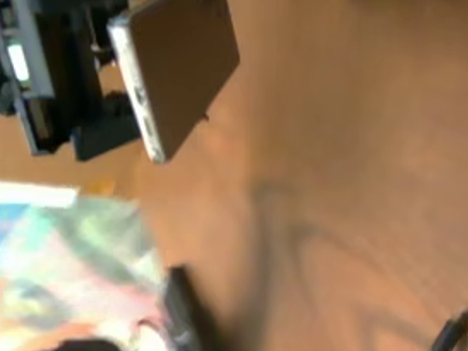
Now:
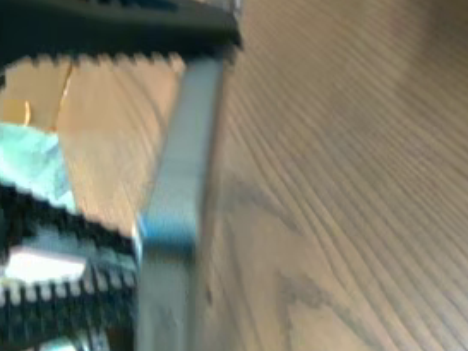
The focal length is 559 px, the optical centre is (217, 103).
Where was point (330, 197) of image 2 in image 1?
[311, 167]
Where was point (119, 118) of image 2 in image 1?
[181, 169]
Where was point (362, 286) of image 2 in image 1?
[332, 211]
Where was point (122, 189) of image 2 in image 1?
[189, 219]
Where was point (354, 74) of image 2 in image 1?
[314, 90]
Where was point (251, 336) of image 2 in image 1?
[280, 275]
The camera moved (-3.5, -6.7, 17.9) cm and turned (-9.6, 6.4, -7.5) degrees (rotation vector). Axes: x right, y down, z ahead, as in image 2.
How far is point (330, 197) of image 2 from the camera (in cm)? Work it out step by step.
In image 1: (311, 167)
Lens distortion: small
Corrected for the turn = (311, 167) rotated by (9.6, -6.4, 7.5) degrees = (244, 80)
Shift in y = 80 - 197 = -117 px
Pixels from centre = 80 - 103 = -23 px
Depth = (focal length * move down - pixels from centre * move ahead) / shift = (559 * (-6.7) - (-23) * 17.9) / (-117) = (-3745.3 - (-411.7)) / (-117) = -3333.6 / (-117) = 28.5 cm
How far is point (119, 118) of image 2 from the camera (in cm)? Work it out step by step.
In image 1: (181, 169)
Lens distortion: small
Corrected for the turn = (181, 169) rotated by (9.6, -6.4, 7.5) degrees = (116, 66)
Shift in y = 66 - 118 = -52 px
Pixels from centre = 66 - 103 = -37 px
Depth = (focal length * move down - pixels from centre * move ahead) / shift = (559 * (-6.7) - (-37) * 17.9) / (-52) = (-3745.3 - (-662.3)) / (-52) = -3083 / (-52) = 59.3 cm
